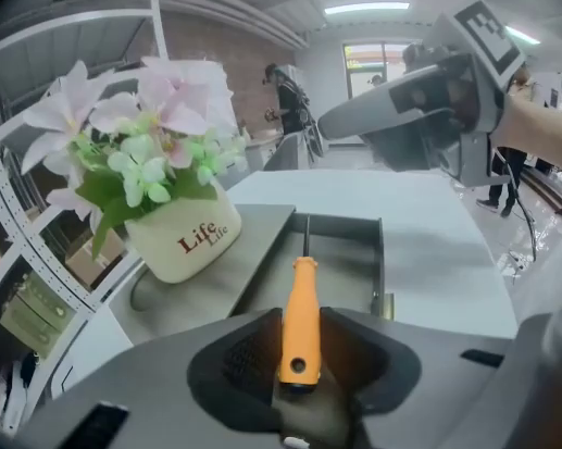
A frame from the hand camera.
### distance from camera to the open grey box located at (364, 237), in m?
0.204 m

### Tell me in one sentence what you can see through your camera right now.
My dark gripper fingers are around an orange-handled tool over an open grey box on a white table, with a pot of flowers beside it, another robotic gripper across from it, and people in the background.

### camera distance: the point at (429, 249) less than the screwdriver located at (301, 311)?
no

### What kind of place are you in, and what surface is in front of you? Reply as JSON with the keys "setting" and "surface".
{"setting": "indoor workshop or lab", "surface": "white table"}

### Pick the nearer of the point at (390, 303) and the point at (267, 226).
the point at (390, 303)

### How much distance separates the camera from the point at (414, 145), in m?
0.125 m

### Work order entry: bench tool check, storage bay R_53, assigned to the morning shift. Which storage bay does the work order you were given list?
Storage bay R_53

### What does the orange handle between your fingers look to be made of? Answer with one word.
Plastic

